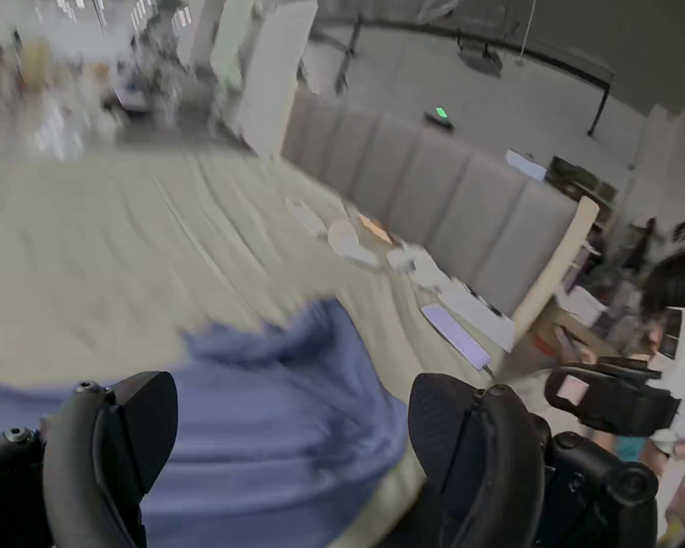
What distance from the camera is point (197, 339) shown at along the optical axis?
0.34 m

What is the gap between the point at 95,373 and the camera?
22.9 cm

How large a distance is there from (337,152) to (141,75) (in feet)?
12.01

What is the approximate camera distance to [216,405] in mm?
277

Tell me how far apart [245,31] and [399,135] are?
358.0 centimetres

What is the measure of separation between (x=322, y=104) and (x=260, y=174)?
365 mm

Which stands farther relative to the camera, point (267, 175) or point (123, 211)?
point (267, 175)

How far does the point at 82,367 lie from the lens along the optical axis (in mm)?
224

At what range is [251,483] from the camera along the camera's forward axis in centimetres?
20.8

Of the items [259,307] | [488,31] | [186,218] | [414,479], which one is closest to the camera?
[414,479]

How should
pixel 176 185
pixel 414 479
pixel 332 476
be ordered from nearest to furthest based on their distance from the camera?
pixel 332 476
pixel 414 479
pixel 176 185

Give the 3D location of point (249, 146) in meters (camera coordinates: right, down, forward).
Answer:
(-1.098, -1.551, 3.105)

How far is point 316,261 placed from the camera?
2.017 feet

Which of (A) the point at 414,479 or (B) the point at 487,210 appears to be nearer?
(A) the point at 414,479

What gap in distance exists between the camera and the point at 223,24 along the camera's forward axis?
9.611 feet

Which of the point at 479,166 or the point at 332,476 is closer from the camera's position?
the point at 332,476

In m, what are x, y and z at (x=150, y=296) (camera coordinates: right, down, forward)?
(-0.279, 0.040, 0.355)

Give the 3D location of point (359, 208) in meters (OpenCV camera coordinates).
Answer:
(0.062, -0.222, 0.957)

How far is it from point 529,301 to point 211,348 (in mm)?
739

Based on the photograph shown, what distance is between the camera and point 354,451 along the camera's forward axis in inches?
11.07

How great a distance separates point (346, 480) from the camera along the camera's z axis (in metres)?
0.25

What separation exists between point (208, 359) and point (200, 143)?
333.4cm

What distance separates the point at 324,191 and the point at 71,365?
36.59 inches
